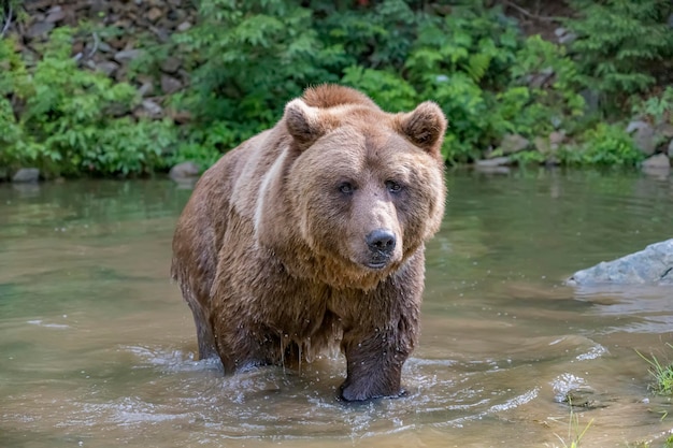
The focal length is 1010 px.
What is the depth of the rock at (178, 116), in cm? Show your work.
Edges: (168, 114), (192, 116)
Actual span ≈ 40.0 cm
Span in pixels = √((192 − 168)² + (116 − 114)²) = 24 px
Depth = focal length × actual span / span in pixels = 1010 × 40.0 / 24 = 1683.3 cm
